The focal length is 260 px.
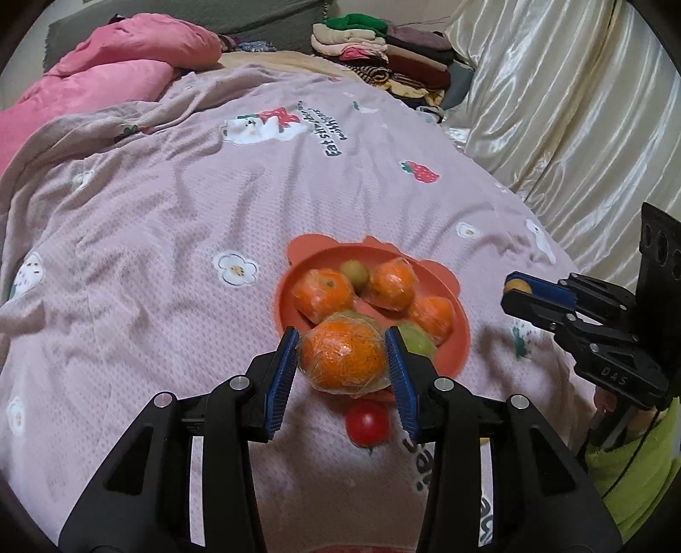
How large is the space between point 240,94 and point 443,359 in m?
0.606

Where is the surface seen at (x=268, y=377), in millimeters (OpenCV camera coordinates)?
(-25, 36, 82)

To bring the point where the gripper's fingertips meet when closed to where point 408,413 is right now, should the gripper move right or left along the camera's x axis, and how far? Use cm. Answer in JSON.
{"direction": "right", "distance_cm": 2.2}

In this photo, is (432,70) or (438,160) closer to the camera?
(438,160)

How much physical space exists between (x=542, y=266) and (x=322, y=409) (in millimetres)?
396

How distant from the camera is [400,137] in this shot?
462mm

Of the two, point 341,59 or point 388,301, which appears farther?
point 341,59

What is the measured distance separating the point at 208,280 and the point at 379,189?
22.4 centimetres

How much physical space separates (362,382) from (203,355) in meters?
0.110

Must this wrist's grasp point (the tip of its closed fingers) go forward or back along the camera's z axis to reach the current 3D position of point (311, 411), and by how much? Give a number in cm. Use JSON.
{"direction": "forward", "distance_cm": 1.9}

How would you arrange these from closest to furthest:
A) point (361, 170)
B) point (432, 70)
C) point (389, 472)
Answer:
point (389, 472)
point (361, 170)
point (432, 70)

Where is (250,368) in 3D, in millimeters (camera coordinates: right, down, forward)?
(-33, 35, 88)

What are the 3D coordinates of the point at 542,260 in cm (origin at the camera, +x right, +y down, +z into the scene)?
(33.5, -1.9, 33.9)

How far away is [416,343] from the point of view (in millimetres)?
164

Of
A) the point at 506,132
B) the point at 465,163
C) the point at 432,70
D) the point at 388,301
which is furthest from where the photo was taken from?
the point at 432,70

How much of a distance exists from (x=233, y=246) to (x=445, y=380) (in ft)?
0.595

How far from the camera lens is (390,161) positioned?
371mm

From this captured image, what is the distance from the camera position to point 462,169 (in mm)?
444

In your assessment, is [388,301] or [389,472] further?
[388,301]

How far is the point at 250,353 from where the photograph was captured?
160mm

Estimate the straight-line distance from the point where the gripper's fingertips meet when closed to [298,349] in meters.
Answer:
0.026

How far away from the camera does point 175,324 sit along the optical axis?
0.153 m

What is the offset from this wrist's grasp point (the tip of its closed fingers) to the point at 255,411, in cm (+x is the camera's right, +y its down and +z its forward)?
(-2.5, 0.7, -6.3)

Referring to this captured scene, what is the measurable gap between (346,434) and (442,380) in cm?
10.1

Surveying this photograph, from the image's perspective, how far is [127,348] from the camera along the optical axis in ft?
0.417

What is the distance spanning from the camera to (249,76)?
1.493 ft

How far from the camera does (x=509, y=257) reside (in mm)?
310
